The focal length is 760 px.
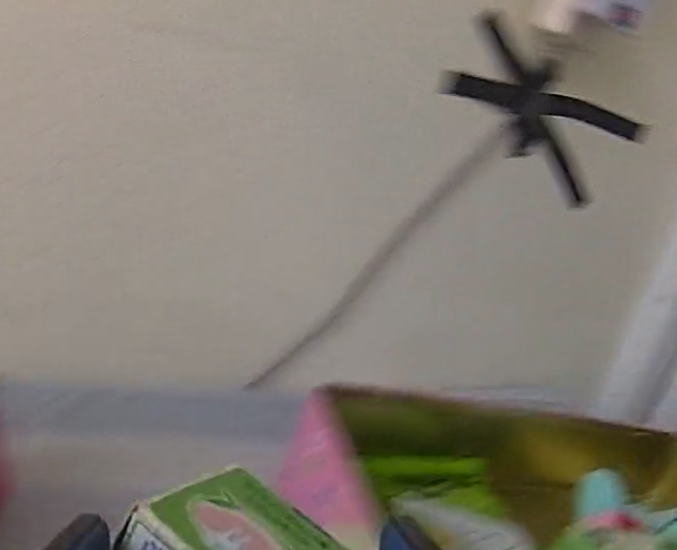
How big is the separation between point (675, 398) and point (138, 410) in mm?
586

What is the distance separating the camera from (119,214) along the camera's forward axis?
45.3 cm

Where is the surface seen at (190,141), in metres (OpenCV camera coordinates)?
(-0.090, -0.083, 0.458)

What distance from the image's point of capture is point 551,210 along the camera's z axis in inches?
25.27

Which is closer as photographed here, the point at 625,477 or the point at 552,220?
the point at 625,477

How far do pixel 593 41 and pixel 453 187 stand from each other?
184mm

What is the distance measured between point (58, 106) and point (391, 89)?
0.225 m

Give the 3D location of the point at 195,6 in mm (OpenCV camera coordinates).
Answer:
(-81, -161, 426)

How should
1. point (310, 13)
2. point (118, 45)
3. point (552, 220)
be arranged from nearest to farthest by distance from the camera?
1. point (118, 45)
2. point (310, 13)
3. point (552, 220)

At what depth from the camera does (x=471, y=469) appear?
462 mm

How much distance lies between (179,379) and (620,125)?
442mm

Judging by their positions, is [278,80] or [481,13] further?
[481,13]

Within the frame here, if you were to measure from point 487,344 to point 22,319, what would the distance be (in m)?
0.398

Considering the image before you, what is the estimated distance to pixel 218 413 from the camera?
49.5cm

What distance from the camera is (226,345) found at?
1.738 feet

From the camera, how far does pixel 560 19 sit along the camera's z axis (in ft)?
1.723

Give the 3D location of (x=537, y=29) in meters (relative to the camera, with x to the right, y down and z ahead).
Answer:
(0.157, -0.191, 0.556)

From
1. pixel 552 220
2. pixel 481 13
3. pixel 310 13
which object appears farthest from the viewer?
pixel 552 220

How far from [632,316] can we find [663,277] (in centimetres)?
5.4

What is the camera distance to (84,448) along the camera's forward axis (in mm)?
402

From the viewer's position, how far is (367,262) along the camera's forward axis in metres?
0.562

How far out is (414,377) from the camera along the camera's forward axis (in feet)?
2.080

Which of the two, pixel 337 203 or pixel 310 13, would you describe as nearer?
pixel 310 13
